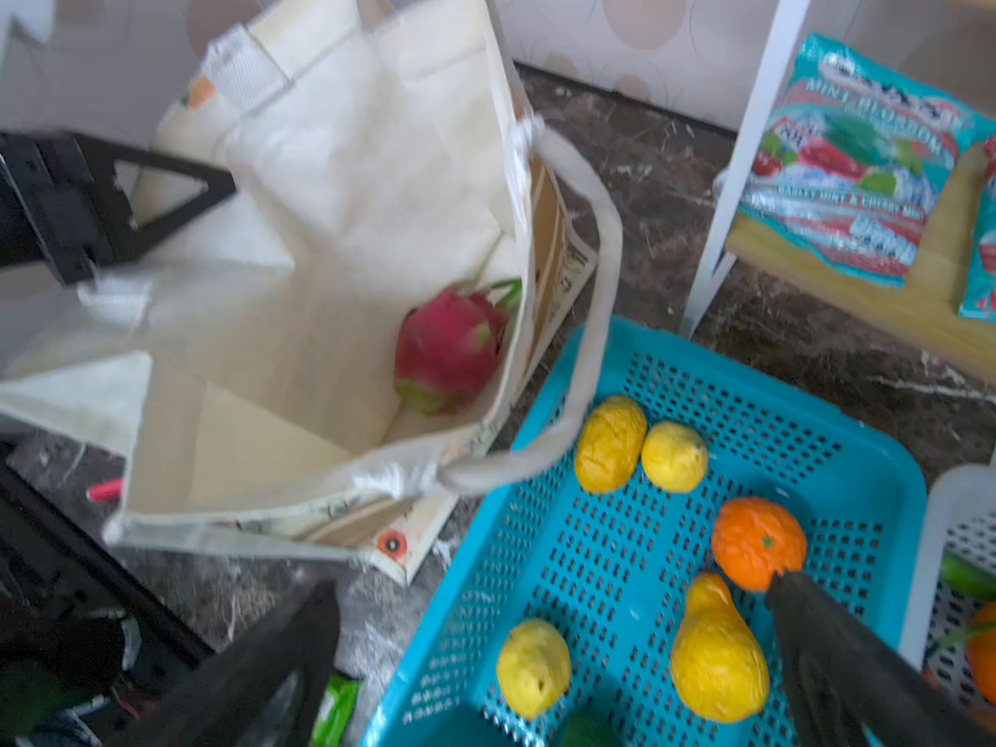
The lemons lie ahead of the gripper tips, along the gripper axis, by 22.2 centimetres.
Compared with the fingertips, the lemons sit off to the side by 10.1 centimetres right.
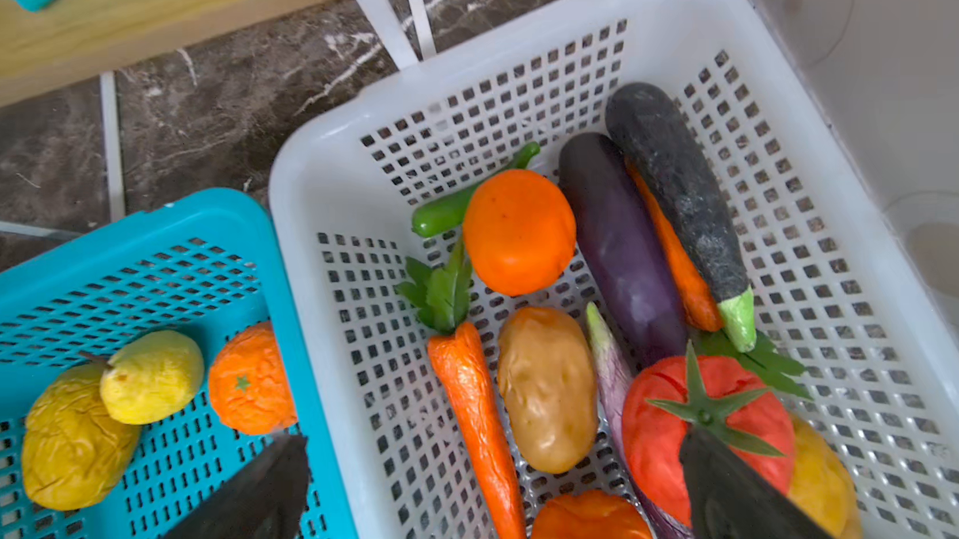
The white basket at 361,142 lies ahead of the gripper tips, along the gripper axis, by 15.6 centimetres.
Compared with the fingertips, the carrot sits off to the side by 1.6 centimetres left.
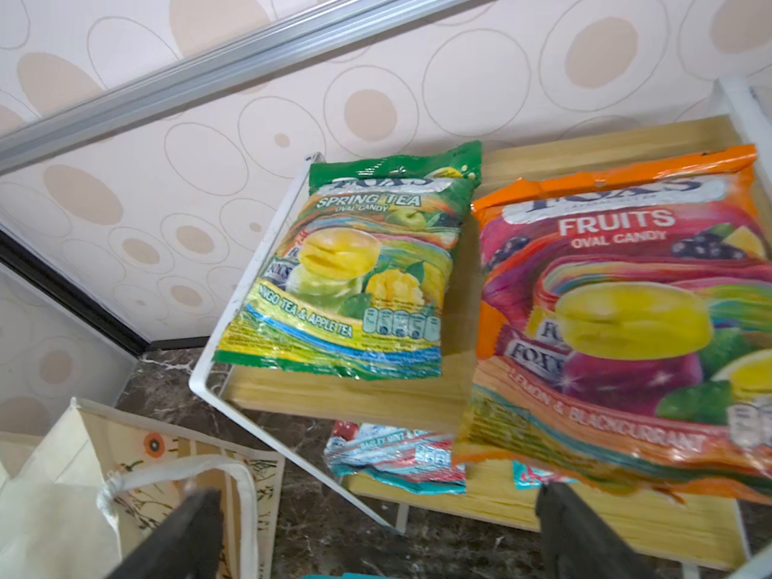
The orange packet at 646,305 lies ahead of the gripper tips, along the gripper axis, by 7.0 centimetres.
Compared with the fingertips, the orange packet at 646,305 sits off to the side by 10.3 centimetres right.
